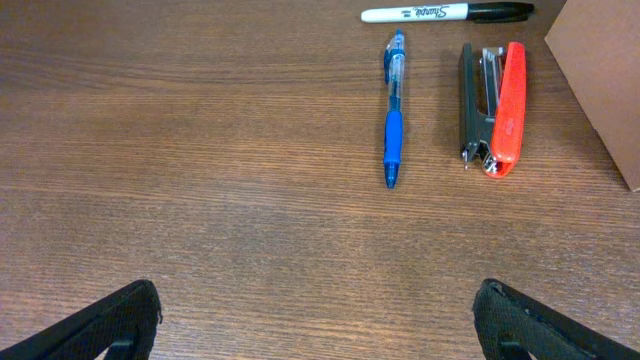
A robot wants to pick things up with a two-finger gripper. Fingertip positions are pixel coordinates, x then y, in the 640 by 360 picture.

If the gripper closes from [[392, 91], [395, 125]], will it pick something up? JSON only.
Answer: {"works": false, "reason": "too_narrow"}

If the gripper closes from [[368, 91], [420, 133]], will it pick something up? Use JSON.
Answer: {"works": false, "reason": "slips"}

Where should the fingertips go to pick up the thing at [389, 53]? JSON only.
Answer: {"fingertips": [[373, 102], [416, 102]]}

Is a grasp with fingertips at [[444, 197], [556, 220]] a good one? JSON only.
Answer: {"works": false, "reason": "misses"}

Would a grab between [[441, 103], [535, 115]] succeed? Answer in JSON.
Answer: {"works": true}

